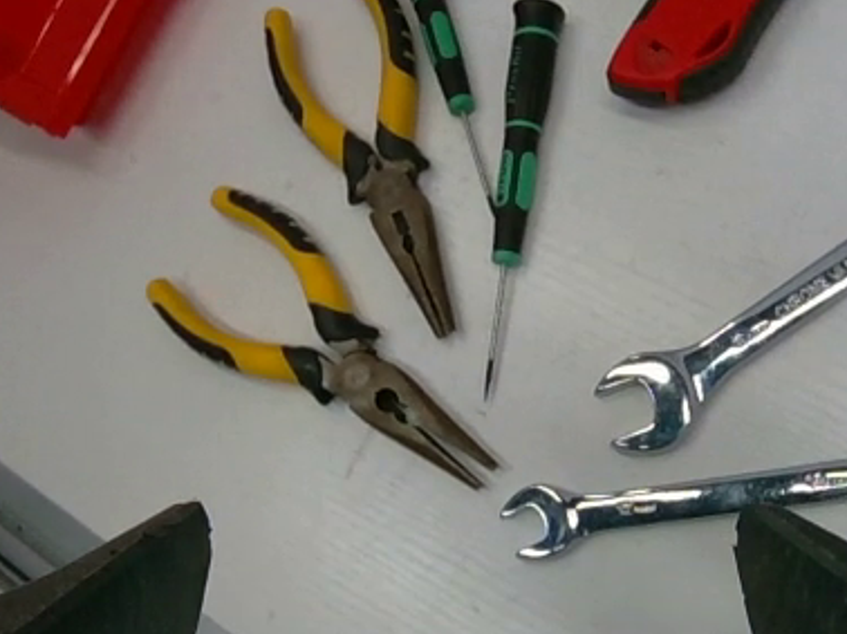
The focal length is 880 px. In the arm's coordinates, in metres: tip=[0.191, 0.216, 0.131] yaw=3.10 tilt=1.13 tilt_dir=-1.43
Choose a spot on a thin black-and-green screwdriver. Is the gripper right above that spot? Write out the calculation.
Thin black-and-green screwdriver: pixel (536, 16)
Where the gripper would land: (636, 572)
Offset right in the picture: about -0.020 m
Offset up in the picture: about 0.196 m
Picture right, in the arm's axes = (cos(yaw), sin(yaw)) = (cos(3.10), sin(3.10)) = (-0.999, 0.042)
Picture up, in the arm's axes = (-sin(yaw), cos(yaw)) = (-0.042, -0.999)
Move = offset right * picture right + offset up * picture up = -0.020 * (-0.999, 0.042) + 0.196 * (-0.042, -0.999) = (0.012, -0.197) m
Goal = tip + move = (0.191, 0.216) + (0.012, -0.197) = (0.203, 0.019) m
Distance to move = sqrt(0.012^2 + (-0.197)^2) = 0.197 m
Lined up (within 0.02 m)? 0.197 >= 0.02, so no
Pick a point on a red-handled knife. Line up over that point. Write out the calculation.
Red-handled knife: pixel (689, 41)
Where the gripper would land: (636, 572)
Offset right in the picture: about 0.033 m
Offset up in the picture: about 0.169 m
Picture right, in the arm's axes = (cos(yaw), sin(yaw)) = (cos(3.10), sin(3.10)) = (-0.999, 0.042)
Picture up, in the arm's axes = (-sin(yaw), cos(yaw)) = (-0.042, -0.999)
Move = offset right * picture right + offset up * picture up = 0.033 * (-0.999, 0.042) + 0.169 * (-0.042, -0.999) = (-0.040, -0.167) m
Goal = tip + move = (0.191, 0.216) + (-0.040, -0.167) = (0.151, 0.049) m
Distance to move = sqrt((-0.040)^2 + (-0.167)^2) = 0.172 m
Lined up before the move (within 0.02 m)? 0.172 >= 0.02, so no
